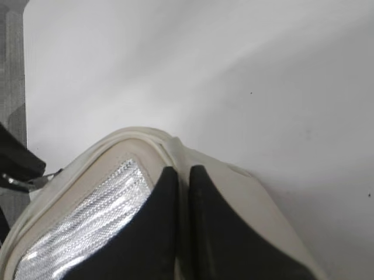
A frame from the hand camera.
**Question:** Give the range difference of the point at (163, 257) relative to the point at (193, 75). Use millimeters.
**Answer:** approximately -214mm

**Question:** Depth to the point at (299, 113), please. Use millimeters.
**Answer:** approximately 212mm

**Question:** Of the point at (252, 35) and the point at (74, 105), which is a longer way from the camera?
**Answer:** the point at (74, 105)

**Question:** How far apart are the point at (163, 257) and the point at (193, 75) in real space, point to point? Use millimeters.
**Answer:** approximately 228mm

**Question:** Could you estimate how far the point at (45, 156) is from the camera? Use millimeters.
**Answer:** approximately 372mm

